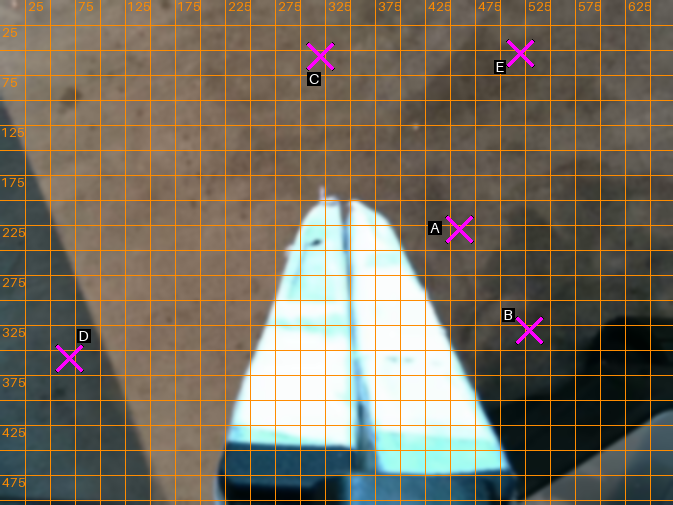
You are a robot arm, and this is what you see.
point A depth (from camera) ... 58.4 cm
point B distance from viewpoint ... 60.5 cm
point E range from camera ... 56.0 cm
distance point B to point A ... 13.8 cm
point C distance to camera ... 54.9 cm
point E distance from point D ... 59.2 cm
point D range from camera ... 58.3 cm
